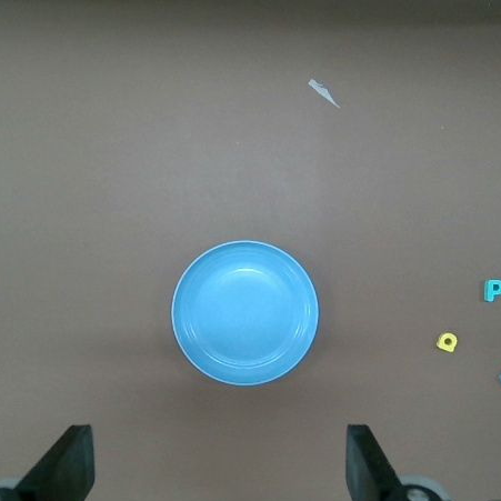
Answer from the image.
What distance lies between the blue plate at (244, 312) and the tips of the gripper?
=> About 17.0 inches straight-line.
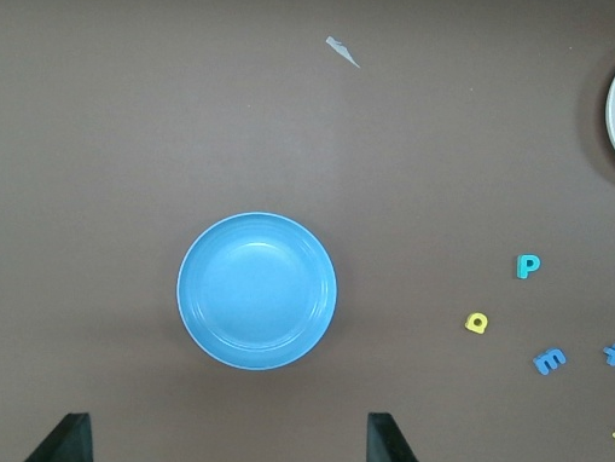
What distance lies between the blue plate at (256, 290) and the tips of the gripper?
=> About 17.0 inches straight-line.
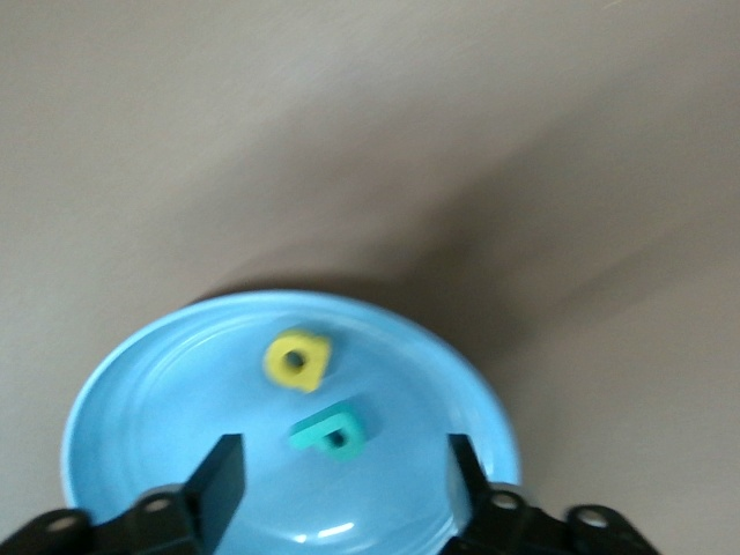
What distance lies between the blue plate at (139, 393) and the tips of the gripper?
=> About 3.7 inches straight-line.
